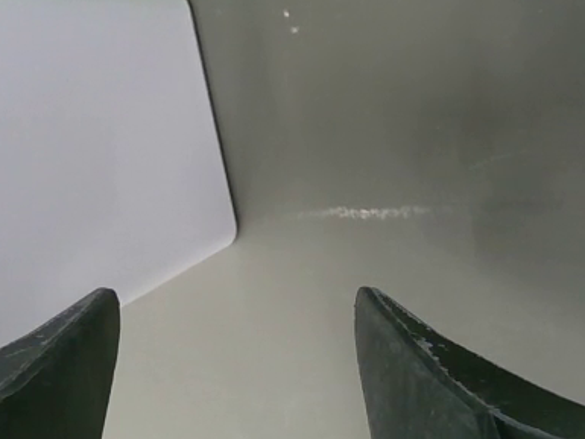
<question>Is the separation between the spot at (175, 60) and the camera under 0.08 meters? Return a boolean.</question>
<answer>False</answer>
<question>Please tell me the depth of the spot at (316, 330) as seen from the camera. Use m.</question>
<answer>Its depth is about 0.207 meters.</answer>
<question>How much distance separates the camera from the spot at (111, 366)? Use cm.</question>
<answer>It's about 13.6 centimeters away.</answer>
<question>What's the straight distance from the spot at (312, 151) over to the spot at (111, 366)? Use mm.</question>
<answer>87 millimeters</answer>
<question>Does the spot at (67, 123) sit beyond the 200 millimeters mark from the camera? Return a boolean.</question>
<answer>False</answer>
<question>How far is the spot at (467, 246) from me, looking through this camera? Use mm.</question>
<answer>Its depth is about 164 millimeters.</answer>
